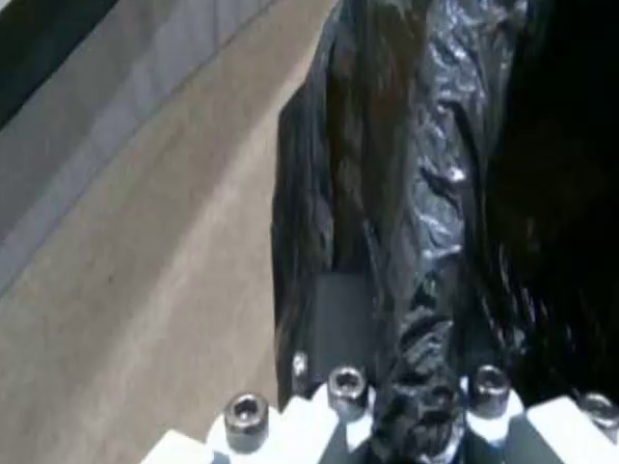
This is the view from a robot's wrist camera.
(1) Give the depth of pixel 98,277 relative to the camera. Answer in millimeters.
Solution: around 556 millimeters
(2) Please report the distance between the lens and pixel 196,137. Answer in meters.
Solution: around 0.643 meters
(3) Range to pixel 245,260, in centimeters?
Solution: around 55.8 centimeters
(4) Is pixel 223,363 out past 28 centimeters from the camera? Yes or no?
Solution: yes
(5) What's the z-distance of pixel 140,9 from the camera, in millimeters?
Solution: around 575 millimeters
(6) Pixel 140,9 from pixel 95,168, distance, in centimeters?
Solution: around 14.8 centimeters
